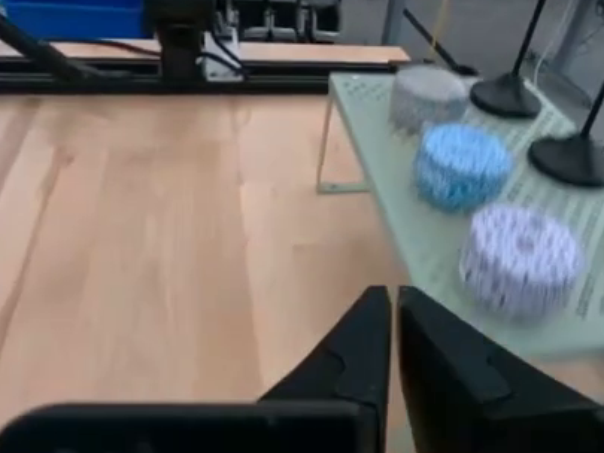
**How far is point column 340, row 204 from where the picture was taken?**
527 mm

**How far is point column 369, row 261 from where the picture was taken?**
466 mm

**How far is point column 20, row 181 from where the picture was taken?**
514 mm

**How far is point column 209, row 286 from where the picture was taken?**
431 mm

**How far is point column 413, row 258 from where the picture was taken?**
280 mm

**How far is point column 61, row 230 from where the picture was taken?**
467 mm

